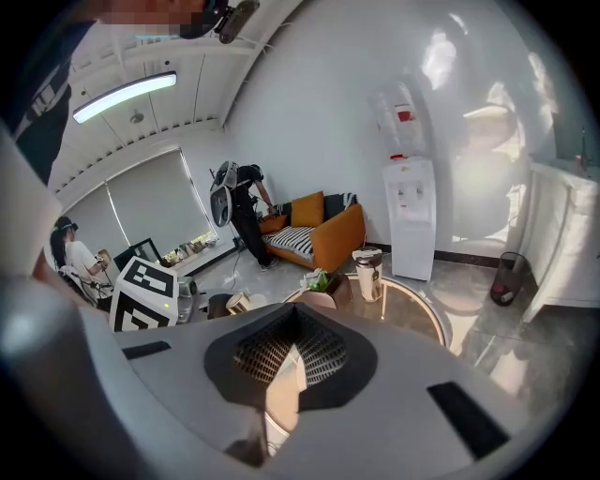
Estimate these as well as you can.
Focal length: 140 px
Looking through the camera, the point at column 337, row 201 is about 1.4 meters away.
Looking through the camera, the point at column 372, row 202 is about 1.2 meters away.
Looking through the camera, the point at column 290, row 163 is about 1.8 meters away.
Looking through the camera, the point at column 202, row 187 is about 2.7 meters away.
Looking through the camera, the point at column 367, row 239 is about 1.4 meters away.
